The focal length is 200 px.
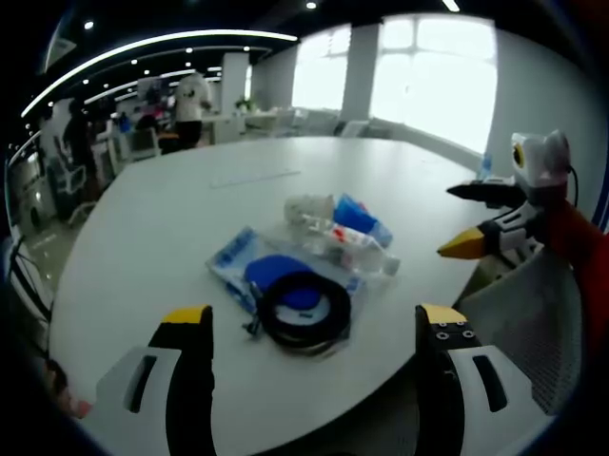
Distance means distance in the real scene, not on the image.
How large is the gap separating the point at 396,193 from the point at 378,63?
9.202ft

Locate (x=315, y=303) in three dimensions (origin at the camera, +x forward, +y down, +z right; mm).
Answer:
(245, 103, 3)

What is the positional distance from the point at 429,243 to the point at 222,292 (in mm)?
410

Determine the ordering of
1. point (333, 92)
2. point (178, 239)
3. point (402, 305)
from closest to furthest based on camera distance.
point (402, 305)
point (178, 239)
point (333, 92)

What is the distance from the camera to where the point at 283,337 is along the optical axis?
0.188 m

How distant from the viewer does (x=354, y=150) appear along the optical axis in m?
1.078

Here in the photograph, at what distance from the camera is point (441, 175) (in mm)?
939

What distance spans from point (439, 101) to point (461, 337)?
104.30 inches

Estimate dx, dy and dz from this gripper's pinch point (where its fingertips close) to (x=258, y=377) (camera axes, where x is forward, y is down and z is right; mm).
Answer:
(35, 111, -54)

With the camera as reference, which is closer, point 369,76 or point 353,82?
point 369,76

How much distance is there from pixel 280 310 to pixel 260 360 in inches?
2.79

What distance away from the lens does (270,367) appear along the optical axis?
17.2 centimetres

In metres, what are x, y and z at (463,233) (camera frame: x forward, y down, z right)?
(0.159, 0.010, 0.149)

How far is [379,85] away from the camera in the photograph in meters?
2.314

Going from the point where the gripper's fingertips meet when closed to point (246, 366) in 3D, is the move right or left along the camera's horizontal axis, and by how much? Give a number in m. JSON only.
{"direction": "left", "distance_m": 0.068}

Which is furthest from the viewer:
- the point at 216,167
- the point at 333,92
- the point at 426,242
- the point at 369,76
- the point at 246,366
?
the point at 333,92

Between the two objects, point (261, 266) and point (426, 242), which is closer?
point (261, 266)

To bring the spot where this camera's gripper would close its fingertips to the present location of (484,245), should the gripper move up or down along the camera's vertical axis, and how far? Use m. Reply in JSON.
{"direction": "up", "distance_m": 0.028}

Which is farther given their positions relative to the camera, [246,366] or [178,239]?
[178,239]

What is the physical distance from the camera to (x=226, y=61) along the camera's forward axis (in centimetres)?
376.5

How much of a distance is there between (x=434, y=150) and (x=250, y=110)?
2914 mm

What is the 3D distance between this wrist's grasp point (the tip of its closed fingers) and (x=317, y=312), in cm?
12.9

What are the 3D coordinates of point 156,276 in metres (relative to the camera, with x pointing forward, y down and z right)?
(0.241, 0.086, -0.248)

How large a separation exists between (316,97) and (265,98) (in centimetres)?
258.8

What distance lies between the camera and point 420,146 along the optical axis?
85.48 inches

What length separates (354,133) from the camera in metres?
1.534

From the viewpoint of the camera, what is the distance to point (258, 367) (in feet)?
0.557
